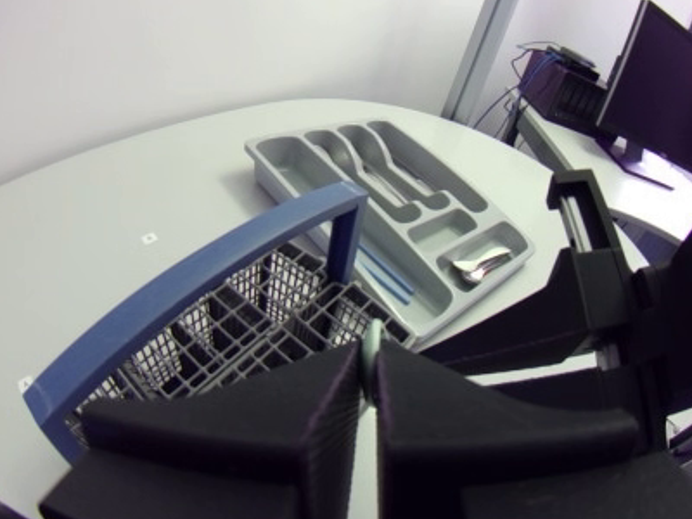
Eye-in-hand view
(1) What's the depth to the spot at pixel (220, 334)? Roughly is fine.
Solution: 24 centimetres
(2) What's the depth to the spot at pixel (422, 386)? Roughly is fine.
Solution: 6 centimetres
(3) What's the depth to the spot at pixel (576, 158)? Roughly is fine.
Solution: 96 centimetres
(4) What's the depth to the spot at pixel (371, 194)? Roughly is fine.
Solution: 57 centimetres
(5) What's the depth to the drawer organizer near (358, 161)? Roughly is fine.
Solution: 58 centimetres
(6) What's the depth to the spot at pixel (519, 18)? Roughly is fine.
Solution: 114 centimetres
